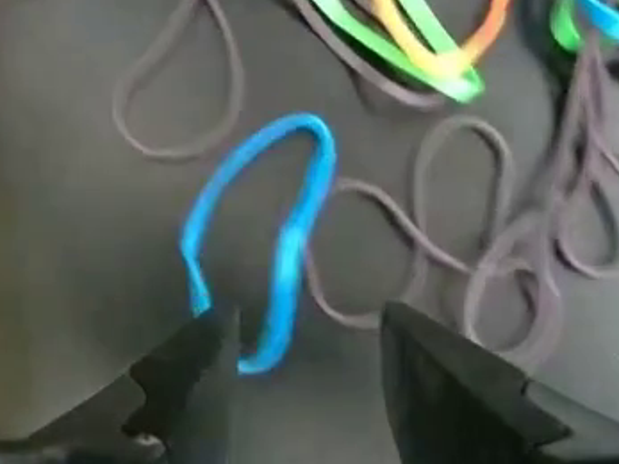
Question: What depth would a depth sensor at the camera report for the spot at pixel x=587, y=97? Roughly is fine. Write numbers in words.
Answer: one hundred ninety-one millimetres

Question: Say whether the spot at pixel x=204, y=68 sits closer to the lens than the spot at pixel x=181, y=416 does.
Answer: no

Question: What's the camera's distance to the spot at pixel x=229, y=63? Roughly is fine. Write numbers in words.
Answer: one hundred seventy millimetres

